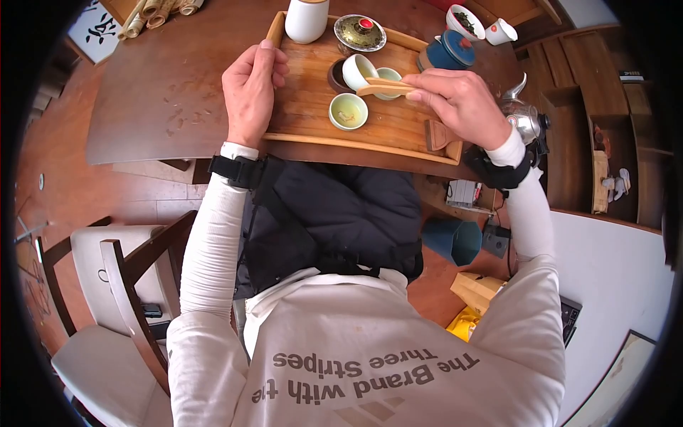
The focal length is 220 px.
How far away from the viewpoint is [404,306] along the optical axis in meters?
0.393

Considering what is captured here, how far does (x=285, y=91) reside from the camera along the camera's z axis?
0.292 m

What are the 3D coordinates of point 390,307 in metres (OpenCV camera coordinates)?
(0.078, 0.162, 0.357)

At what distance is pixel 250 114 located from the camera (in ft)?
0.664

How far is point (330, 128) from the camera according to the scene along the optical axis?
1.058 feet

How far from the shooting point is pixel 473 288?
1159 millimetres

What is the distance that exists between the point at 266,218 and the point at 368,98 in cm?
28.0

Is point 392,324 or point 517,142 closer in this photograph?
point 517,142

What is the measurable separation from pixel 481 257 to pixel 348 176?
4.193 ft

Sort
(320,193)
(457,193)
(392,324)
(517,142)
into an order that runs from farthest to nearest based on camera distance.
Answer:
(457,193), (320,193), (392,324), (517,142)

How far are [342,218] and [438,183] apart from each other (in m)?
0.661

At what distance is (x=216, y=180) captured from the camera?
21.6cm

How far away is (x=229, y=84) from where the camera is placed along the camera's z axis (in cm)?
18.5

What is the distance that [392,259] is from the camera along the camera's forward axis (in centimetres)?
46.0

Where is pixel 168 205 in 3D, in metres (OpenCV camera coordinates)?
(-0.838, -0.049, 0.781)

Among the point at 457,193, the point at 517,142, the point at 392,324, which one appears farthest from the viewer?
the point at 457,193

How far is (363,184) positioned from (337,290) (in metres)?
0.257

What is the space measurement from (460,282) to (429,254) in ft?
1.100

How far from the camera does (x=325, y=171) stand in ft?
1.504

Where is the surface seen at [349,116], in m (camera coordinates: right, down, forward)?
(0.005, -0.155, 0.317)

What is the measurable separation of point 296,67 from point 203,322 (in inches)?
15.36

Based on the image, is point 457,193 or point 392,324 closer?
point 392,324
